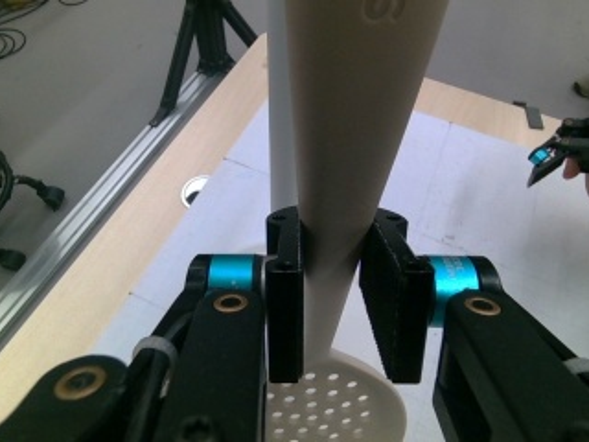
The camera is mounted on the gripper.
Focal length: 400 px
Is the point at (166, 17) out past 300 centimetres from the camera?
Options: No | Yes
No

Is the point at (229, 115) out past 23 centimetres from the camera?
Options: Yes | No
Yes

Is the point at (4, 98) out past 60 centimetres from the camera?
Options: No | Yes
Yes

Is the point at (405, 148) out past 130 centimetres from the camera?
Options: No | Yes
No

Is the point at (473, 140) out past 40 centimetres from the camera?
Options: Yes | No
Yes

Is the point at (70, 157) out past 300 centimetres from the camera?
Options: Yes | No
No

